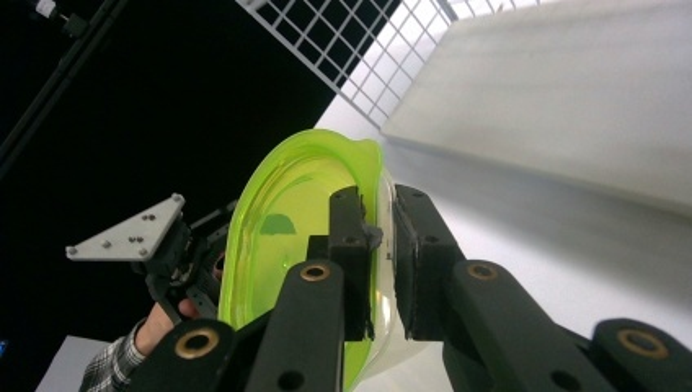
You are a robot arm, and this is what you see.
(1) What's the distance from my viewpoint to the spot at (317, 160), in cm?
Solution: About 17.2 cm.
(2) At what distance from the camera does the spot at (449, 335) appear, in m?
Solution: About 0.074 m.
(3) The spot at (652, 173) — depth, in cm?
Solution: About 18.3 cm.
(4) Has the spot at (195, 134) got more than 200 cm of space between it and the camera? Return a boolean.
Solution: False
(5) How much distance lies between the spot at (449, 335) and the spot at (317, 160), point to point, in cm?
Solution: About 11.4 cm.
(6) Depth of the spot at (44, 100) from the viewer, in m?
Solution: About 0.861 m.
